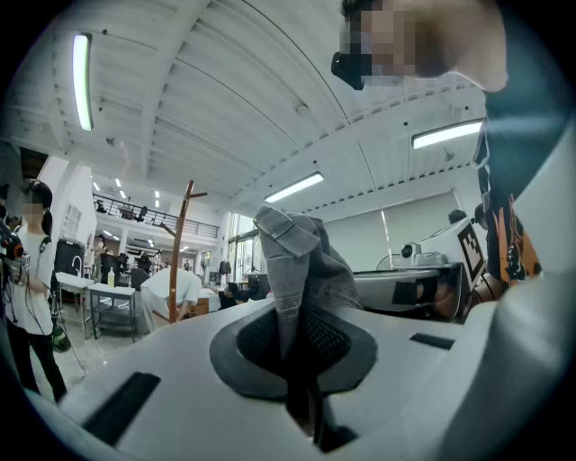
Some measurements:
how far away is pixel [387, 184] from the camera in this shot 2.60 m
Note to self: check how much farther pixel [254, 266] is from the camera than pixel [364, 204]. 1.98 m
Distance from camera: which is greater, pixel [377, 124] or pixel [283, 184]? Pixel [283, 184]
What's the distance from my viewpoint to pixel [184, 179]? 2.29 m
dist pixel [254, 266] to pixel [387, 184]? 5.00 m
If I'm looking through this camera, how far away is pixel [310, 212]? 4.04 m
